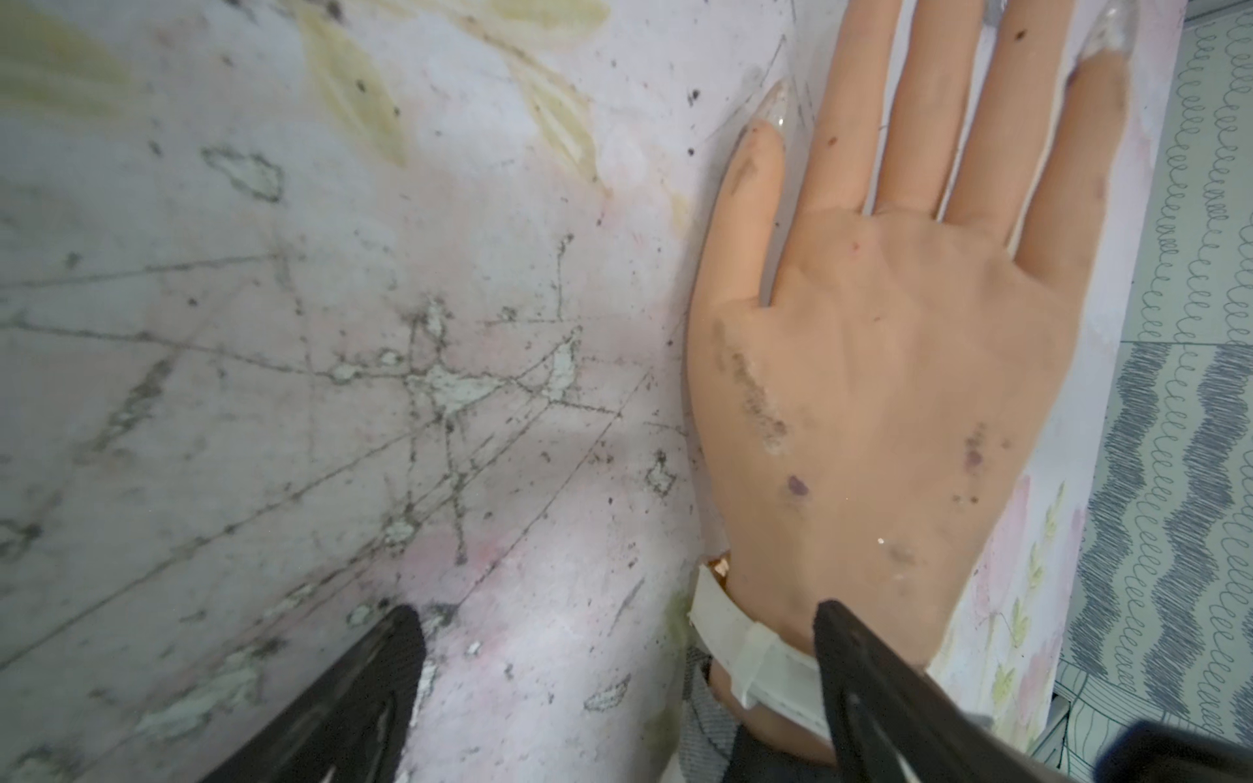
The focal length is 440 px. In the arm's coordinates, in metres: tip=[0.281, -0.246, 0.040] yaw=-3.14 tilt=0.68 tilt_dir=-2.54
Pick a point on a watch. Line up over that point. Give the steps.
Watch: at (742, 648)
Spot straight below the gripper: (562, 575)
Offset right in the picture ≈ 0.039 m
Offset up in the picture ≈ -0.018 m
Picture right, in the arm's axes = (cos(yaw), sin(yaw)) = (cos(-3.14), sin(-3.14)) = (-1.000, -0.002)
Picture up, in the arm's axes = (-sin(yaw), cos(yaw)) = (0.002, -1.000)
Move = offset right × picture right + offset up × picture up = 0.039 × (-1.000, -0.002) + (-0.018) × (0.002, -1.000) = (-0.039, 0.018) m
Target = tip + move = (0.281, -0.246) + (-0.039, 0.018) = (0.242, -0.228) m
Length of the move = √((-0.039)² + 0.018²) = 0.043 m
Lined up before the move (within 0.02 m)? 0.043 ≥ 0.02, so no
